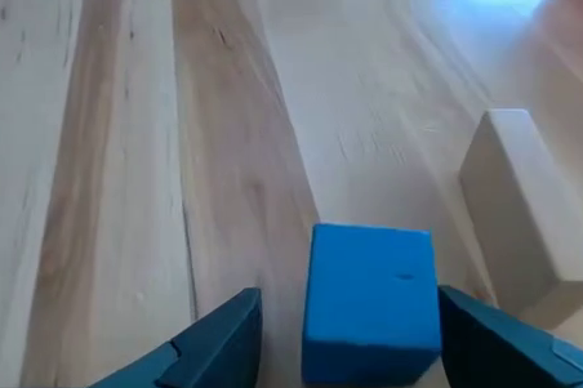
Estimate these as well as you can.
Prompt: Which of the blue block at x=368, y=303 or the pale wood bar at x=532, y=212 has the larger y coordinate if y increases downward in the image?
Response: The blue block

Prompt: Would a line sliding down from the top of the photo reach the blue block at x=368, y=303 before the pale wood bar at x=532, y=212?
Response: No

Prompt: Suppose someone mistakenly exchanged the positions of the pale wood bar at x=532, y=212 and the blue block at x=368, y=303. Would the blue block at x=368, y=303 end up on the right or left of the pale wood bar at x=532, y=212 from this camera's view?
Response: Right

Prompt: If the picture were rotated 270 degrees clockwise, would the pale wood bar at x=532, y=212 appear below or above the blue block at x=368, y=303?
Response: Above

